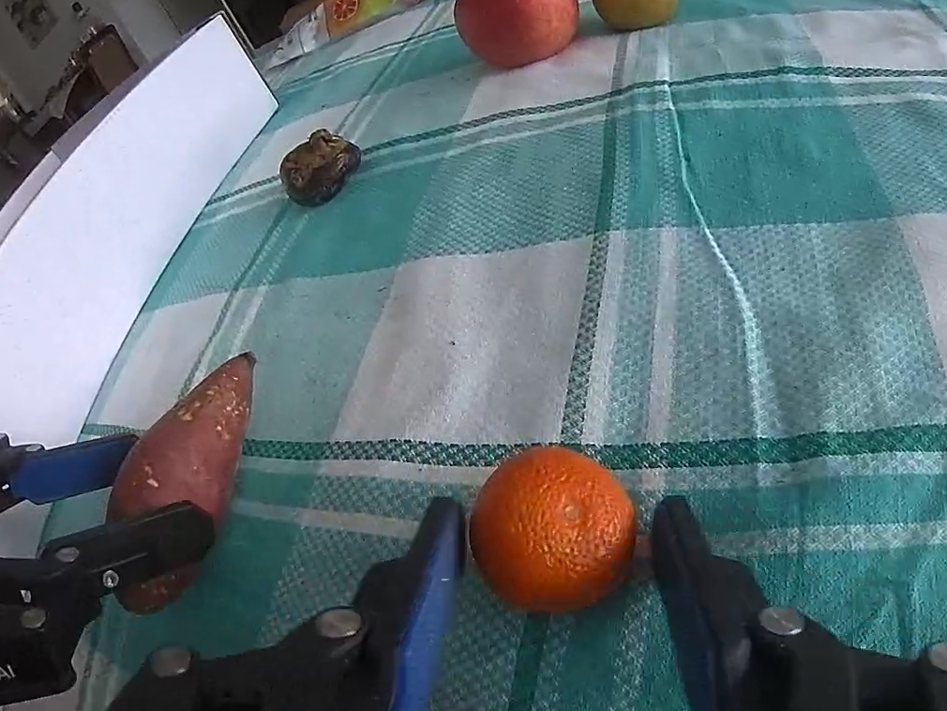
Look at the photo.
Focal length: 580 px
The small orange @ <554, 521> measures 33 mm across.
